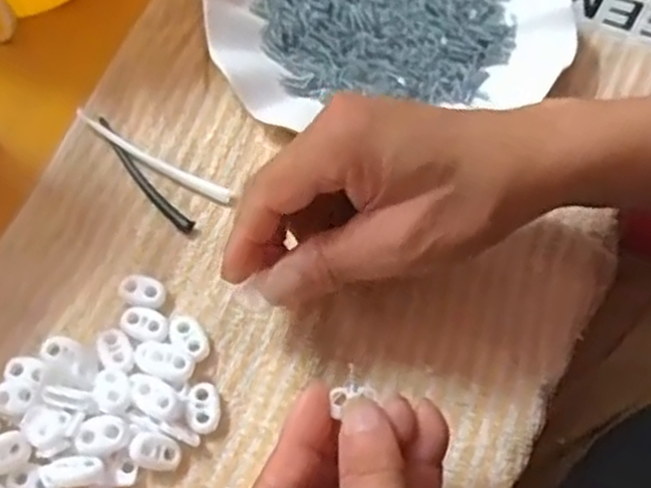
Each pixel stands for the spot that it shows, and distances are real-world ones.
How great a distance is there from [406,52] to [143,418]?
234 millimetres

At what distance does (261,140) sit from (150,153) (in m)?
0.057

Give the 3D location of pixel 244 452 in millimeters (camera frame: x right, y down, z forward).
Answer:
(-34, 89, 330)

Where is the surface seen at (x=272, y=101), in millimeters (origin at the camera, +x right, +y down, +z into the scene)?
(-27, -72, 401)

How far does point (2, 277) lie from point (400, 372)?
0.634ft

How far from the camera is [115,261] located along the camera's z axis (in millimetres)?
371

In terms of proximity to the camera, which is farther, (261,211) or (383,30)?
(383,30)

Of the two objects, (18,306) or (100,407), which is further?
(18,306)

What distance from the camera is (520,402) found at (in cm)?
34.8

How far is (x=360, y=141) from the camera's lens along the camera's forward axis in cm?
29.3

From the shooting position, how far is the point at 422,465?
297 millimetres

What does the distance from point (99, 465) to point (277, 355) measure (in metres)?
0.090

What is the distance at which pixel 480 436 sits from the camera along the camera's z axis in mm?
337

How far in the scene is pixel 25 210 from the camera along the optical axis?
0.383 m

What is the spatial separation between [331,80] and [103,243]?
0.147m

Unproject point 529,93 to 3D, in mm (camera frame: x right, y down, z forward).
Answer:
(101, -75, 411)

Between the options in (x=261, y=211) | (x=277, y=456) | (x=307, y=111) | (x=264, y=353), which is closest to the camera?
(x=277, y=456)

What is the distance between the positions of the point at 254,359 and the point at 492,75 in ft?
0.633

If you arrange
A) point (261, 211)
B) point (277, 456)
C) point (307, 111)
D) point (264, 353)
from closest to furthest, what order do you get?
point (277, 456) → point (261, 211) → point (264, 353) → point (307, 111)

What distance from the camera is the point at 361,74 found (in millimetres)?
422

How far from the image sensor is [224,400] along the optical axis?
0.343 metres

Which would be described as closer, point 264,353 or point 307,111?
point 264,353

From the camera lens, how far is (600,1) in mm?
471
